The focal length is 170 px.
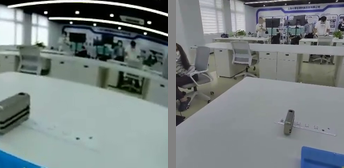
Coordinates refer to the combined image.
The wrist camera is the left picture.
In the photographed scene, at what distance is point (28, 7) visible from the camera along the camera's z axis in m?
5.584

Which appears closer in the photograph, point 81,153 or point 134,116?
point 81,153

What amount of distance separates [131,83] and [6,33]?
13.639ft

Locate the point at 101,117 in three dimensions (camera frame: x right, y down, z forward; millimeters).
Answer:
(56, 100, 520)

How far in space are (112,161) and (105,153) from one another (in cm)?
2.6

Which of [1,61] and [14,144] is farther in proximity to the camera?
[1,61]

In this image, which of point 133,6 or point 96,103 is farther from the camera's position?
point 133,6

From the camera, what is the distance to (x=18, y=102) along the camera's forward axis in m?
0.366

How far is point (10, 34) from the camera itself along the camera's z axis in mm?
5311

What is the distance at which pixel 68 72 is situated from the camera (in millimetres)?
2707

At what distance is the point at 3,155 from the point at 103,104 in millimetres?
504

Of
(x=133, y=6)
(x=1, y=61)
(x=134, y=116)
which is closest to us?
(x=134, y=116)

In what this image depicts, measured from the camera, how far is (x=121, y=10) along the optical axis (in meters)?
5.172

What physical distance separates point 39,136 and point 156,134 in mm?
354

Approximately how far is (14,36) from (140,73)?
4546mm

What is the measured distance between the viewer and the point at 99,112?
22.13 inches

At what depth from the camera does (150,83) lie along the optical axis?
94.54 inches

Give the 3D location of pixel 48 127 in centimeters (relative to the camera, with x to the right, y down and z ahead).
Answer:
(-8.5, 10.5, 39.7)

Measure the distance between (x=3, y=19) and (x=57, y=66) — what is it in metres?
3.567

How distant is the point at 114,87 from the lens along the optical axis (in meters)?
4.575

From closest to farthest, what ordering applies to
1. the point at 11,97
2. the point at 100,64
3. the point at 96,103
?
1. the point at 11,97
2. the point at 96,103
3. the point at 100,64

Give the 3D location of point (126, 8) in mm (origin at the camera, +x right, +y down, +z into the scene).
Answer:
(1517, -2400, 4964)

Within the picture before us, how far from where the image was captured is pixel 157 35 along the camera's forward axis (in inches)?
211.88
